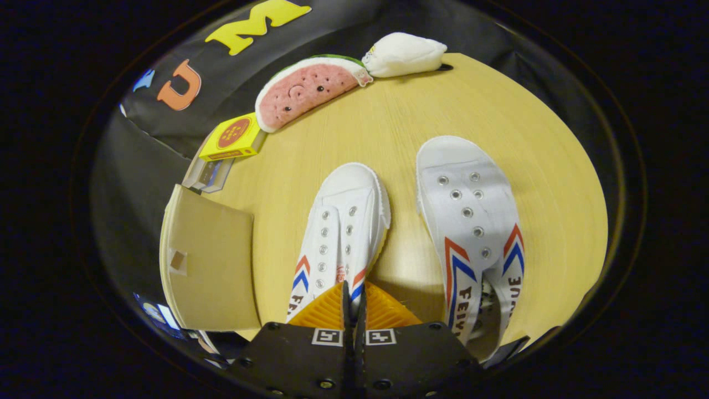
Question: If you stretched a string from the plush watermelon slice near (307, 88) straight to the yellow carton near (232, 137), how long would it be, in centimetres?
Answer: approx. 28.5 centimeters

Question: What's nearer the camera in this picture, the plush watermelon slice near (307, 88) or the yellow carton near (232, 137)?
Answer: the plush watermelon slice

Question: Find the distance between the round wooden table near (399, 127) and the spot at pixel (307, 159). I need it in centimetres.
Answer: approx. 16.7 centimeters

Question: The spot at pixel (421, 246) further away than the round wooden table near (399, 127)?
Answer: no

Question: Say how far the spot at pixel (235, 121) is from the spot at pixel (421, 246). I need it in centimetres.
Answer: approx. 64.7 centimeters

